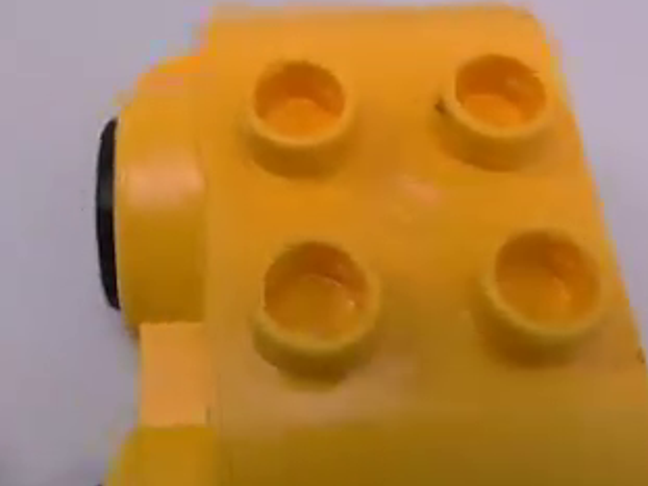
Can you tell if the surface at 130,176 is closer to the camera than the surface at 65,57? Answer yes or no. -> yes
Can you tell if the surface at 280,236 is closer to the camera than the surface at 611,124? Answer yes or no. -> yes
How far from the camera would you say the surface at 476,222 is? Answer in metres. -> 0.080m
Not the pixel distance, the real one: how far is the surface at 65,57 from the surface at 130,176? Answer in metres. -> 0.064m
